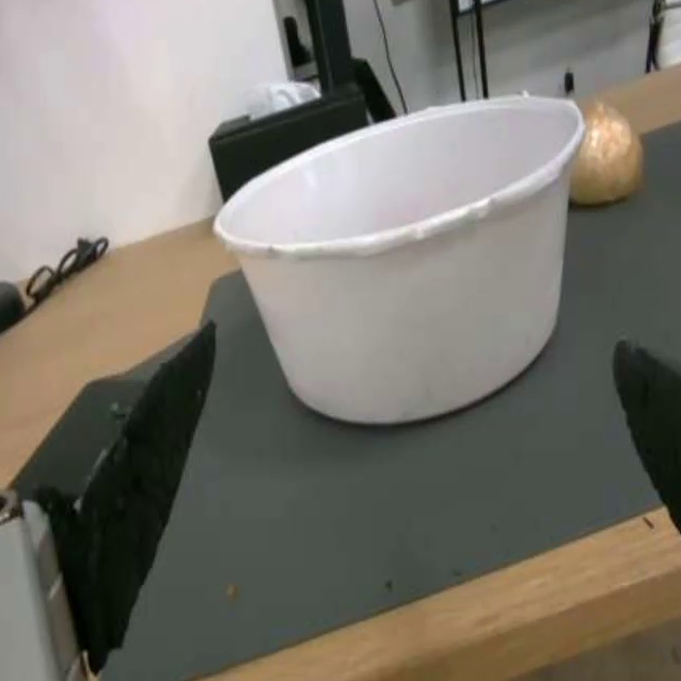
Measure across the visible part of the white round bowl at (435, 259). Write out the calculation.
Real size ≈ 16.9 cm
Edge pixels: (264, 323), (566, 211)
Size in the image = √((566 - 264)² + (323 - 211)²) = 322 px
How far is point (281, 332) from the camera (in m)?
0.29
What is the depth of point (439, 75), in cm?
293.2
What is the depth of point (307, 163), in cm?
40.5
